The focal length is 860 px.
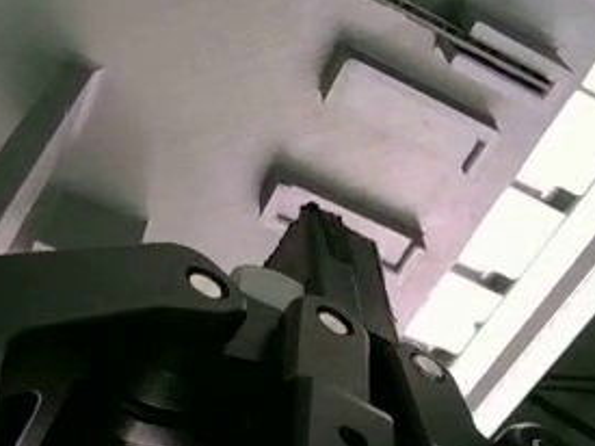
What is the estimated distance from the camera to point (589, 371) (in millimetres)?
1375

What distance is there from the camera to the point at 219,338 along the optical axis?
117 millimetres

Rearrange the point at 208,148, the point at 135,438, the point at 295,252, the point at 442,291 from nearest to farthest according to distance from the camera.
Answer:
1. the point at 135,438
2. the point at 295,252
3. the point at 208,148
4. the point at 442,291

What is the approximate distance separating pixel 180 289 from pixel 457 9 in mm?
190

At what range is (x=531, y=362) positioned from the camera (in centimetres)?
35.0

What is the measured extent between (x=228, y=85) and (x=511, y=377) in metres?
0.17

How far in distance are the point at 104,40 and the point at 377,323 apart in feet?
0.58

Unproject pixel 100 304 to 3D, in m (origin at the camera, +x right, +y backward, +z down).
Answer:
(-0.024, -0.102, 0.010)

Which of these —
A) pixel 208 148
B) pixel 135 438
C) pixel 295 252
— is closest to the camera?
pixel 135 438

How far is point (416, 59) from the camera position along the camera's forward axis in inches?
11.12

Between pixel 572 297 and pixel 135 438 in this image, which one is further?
pixel 572 297

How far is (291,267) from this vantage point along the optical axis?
0.16 metres

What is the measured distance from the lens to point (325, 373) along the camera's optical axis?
11.0cm

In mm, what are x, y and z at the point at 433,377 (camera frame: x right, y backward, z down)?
(20, -127, 23)

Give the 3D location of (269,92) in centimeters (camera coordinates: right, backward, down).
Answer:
(-0.9, -28.8, -4.2)

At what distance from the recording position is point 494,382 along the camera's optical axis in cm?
35.4

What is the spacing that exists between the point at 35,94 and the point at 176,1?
0.06 metres

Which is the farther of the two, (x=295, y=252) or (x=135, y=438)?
(x=295, y=252)

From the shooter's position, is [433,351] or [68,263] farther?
[433,351]

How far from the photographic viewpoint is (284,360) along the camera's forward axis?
11.2 cm

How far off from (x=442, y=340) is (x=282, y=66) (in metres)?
0.13

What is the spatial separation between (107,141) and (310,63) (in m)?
0.07

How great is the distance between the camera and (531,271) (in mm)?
329
